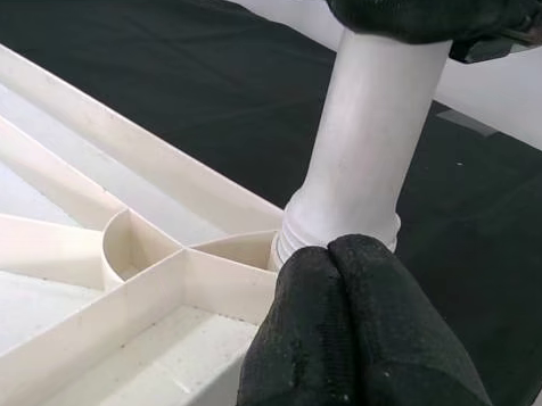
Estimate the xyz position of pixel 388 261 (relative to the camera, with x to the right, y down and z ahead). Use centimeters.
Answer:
(2.1, 1.0, 8.0)

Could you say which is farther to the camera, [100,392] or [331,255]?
[100,392]

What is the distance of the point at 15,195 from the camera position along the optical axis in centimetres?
27.7

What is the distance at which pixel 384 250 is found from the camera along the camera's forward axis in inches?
3.36

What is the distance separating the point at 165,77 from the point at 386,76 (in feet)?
1.25

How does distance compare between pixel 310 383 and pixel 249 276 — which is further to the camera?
pixel 249 276

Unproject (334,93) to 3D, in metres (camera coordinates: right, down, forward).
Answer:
(0.024, -0.041, 0.173)

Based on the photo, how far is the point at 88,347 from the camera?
184mm

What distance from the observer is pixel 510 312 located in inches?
10.64

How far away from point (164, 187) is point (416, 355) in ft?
0.75

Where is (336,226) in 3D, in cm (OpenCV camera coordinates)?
(2.7, 1.0, 18.9)

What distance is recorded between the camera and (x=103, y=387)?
0.579ft

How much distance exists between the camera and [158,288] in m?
0.20

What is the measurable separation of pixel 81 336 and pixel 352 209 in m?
0.12

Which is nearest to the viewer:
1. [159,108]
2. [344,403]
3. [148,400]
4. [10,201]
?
[344,403]

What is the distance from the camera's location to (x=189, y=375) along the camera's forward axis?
0.584 feet

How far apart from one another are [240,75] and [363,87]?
0.39m

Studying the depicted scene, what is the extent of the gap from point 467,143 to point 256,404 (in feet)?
1.54

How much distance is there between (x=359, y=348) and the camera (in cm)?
6.4

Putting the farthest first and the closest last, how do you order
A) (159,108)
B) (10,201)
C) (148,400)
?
(159,108) → (10,201) → (148,400)

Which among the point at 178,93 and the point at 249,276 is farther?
the point at 178,93

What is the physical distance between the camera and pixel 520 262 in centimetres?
31.4

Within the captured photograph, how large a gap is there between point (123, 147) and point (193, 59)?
293mm
